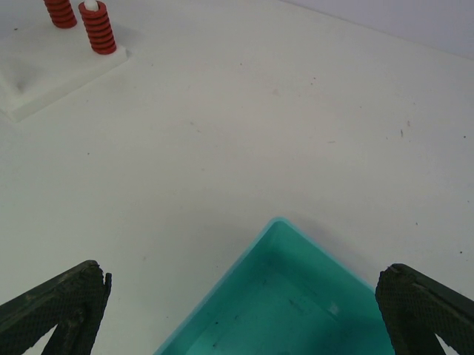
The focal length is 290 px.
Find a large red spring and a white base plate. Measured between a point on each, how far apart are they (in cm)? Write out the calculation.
Large red spring: pixel (96, 20), depth ≈ 33.8 cm
White base plate: pixel (48, 61), depth ≈ 36.0 cm
Offset across the image ≈ 8.1 cm
Depth offset = 36.0 - 33.8 = 2.2 cm
Straight-line distance = √(offset across the image² + depth offset²) = √(8.1² + 2.2²) = 8.4 cm
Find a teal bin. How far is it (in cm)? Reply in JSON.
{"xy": [286, 299], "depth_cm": 23.9}
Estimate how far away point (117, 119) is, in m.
0.331
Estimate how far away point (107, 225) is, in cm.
26.1
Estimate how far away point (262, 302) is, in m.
0.236
